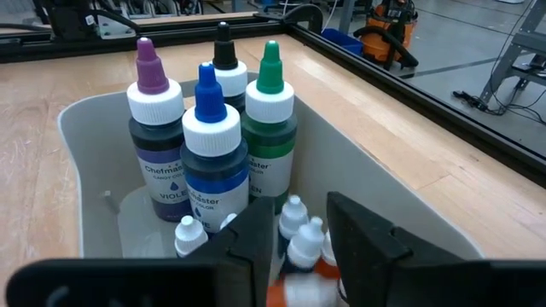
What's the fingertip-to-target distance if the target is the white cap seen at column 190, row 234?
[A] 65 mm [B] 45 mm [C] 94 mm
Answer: A
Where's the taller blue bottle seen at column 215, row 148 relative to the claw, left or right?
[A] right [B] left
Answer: B
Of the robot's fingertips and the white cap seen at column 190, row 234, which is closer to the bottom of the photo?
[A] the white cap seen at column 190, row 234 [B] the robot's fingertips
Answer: A
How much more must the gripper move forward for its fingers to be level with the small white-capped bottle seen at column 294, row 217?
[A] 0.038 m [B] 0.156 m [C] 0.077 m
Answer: A
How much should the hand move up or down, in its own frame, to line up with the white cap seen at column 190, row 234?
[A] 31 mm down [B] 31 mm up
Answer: A
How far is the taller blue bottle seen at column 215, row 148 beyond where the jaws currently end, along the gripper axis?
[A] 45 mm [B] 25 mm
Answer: B
